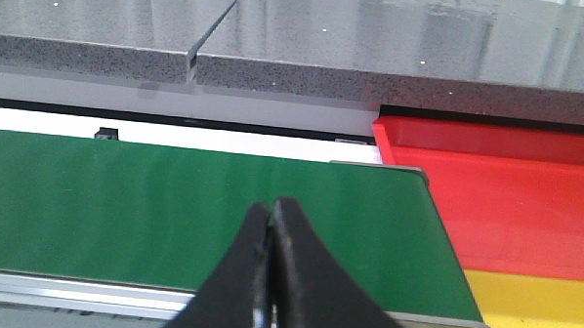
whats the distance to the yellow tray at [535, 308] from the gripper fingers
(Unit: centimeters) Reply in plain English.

About 31.0 cm straight-line.

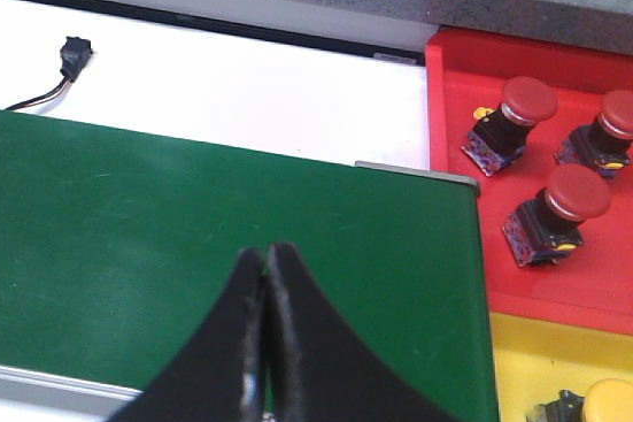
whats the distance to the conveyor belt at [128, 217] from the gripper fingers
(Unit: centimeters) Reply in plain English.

About 21.8 cm straight-line.

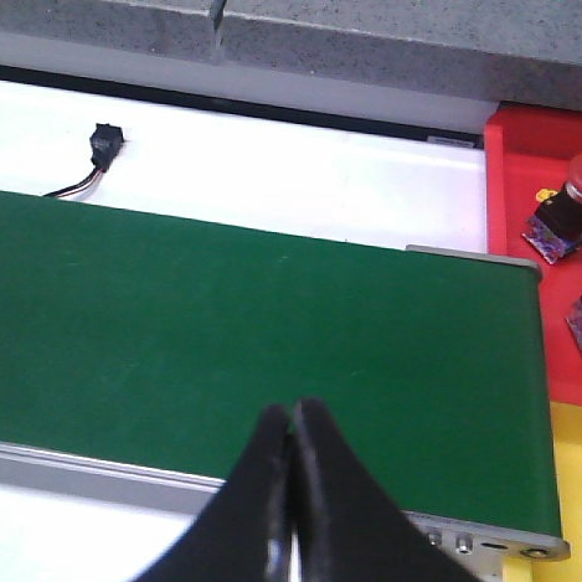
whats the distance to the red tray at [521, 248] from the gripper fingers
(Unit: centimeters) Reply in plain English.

About 37.3 cm straight-line.

